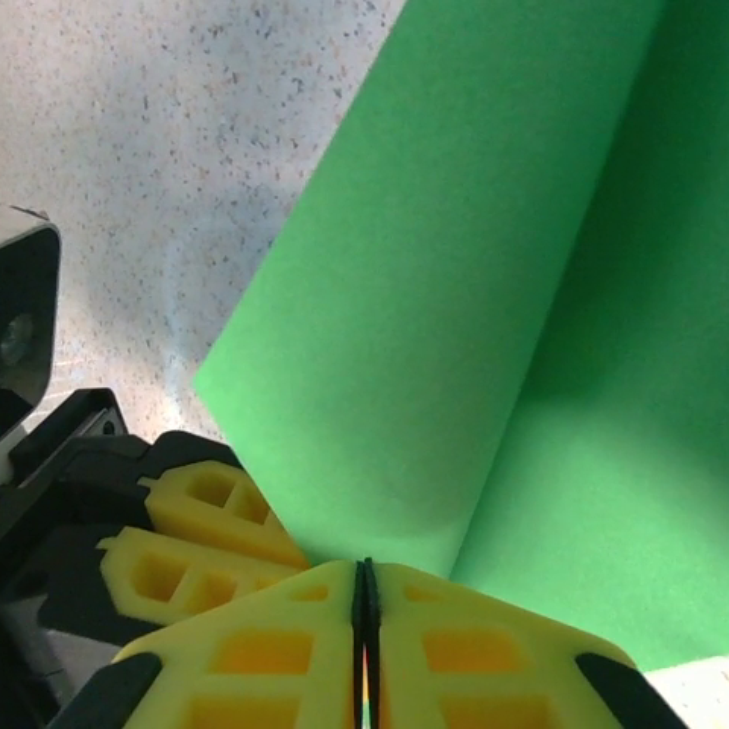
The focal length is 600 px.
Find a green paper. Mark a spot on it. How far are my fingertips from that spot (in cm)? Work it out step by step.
Where the fingertips would meet: at (364, 591), depth ~ 9.3 cm
Green paper: at (659, 509), depth ~ 10.2 cm
Forward = object depth - fingertip depth = 10.2 - 9.3 = 0.9 cm
Right of the fingertips ~ 5.1 cm
Down from the fingertips ~ -1.1 cm
Total distance = sqrt(forward**2 + right**2 + down**2) = sqrt(0.9**2 + 5.1**2 + (-1.1)**2) = 5.3 cm
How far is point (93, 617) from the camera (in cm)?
10.2
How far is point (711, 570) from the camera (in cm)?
9.8
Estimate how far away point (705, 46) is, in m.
0.087
